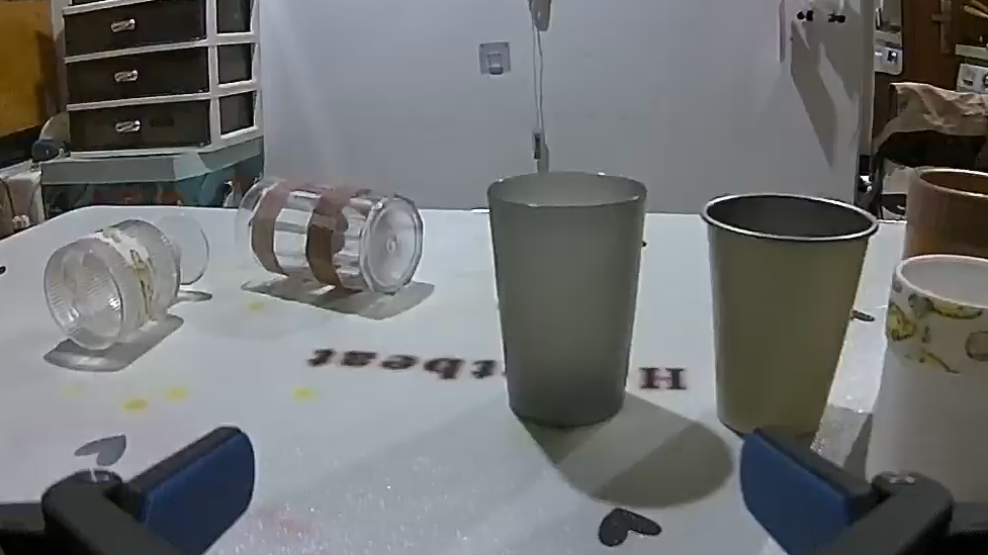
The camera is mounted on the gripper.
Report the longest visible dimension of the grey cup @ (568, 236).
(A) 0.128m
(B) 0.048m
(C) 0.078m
(A)
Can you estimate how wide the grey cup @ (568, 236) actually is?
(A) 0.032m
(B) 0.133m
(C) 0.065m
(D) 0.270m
(C)
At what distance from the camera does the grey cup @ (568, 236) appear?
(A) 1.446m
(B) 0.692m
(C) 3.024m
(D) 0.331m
(D)
